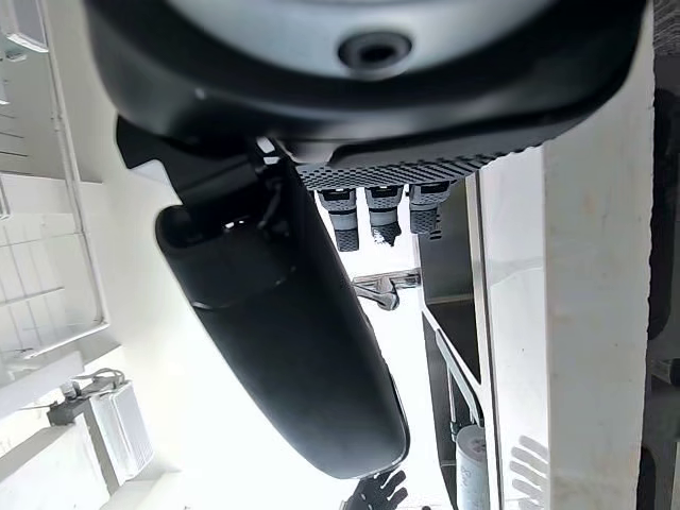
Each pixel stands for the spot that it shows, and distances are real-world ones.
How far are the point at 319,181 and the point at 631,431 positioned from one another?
270mm

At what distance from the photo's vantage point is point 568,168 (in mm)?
181

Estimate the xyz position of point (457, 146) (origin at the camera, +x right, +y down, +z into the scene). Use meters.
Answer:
(0.023, -0.023, 0.062)

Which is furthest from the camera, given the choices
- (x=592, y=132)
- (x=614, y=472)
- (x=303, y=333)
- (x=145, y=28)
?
(x=614, y=472)

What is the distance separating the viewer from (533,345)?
0.221m

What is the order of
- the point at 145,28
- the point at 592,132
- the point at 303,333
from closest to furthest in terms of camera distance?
the point at 145,28 < the point at 303,333 < the point at 592,132

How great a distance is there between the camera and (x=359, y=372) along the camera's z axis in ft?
0.253

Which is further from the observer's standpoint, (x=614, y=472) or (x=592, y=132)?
(x=614, y=472)

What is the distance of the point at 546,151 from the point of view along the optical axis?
0.598 ft

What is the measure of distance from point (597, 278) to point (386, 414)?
180 mm

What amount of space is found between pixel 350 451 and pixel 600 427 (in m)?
0.218

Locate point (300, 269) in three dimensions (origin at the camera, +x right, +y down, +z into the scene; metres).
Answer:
(-0.007, 0.000, 0.065)

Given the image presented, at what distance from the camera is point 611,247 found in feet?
0.614

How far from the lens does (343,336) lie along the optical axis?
0.237ft

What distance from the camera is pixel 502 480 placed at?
311mm

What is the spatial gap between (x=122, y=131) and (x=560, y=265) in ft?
0.727

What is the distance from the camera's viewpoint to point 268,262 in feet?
0.204

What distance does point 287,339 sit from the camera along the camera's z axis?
2.75 inches

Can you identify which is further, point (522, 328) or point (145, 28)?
point (522, 328)

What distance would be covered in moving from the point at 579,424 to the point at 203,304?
0.259 m

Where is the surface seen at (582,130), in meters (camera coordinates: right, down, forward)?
(0.135, -0.075, 0.176)

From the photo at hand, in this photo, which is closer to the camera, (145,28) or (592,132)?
(145,28)

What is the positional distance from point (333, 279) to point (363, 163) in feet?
0.085
